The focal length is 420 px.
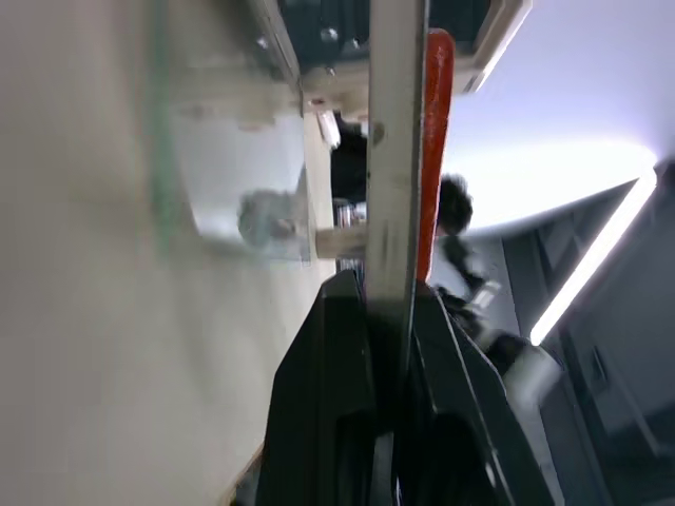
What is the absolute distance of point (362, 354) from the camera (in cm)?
6.2

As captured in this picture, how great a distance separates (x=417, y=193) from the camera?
0.060 meters

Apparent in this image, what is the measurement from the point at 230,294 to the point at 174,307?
0.047m

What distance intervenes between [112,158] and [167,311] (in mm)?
53

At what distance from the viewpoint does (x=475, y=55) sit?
1.149 feet

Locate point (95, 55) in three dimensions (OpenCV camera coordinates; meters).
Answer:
(-0.065, -0.054, 0.110)

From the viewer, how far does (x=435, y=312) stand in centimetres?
7.1

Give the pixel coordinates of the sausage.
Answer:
(432, 148)

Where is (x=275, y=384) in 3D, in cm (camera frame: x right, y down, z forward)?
(-0.9, 1.9, 6.2)

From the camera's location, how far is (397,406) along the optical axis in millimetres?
67

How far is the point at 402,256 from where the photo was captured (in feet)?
0.205

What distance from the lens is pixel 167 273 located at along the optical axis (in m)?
0.141

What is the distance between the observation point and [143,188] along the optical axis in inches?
5.11

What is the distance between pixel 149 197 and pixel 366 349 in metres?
0.101
